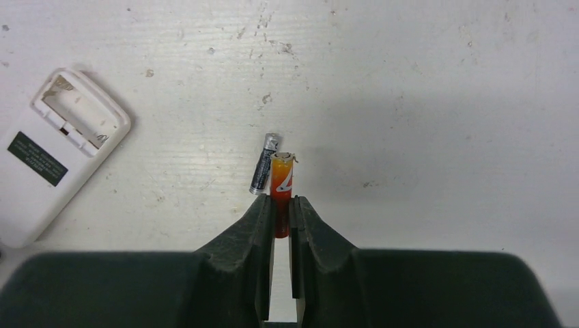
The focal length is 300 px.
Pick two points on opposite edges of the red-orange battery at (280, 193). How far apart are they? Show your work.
Real size ≈ 4.3 cm
Endpoints: (277, 238), (284, 152)
Apparent size = √((284 − 277)² + (238 − 152)²) = 86 px
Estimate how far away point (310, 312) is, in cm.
6.4
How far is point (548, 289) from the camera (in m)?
0.223
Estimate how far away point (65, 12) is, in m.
0.183
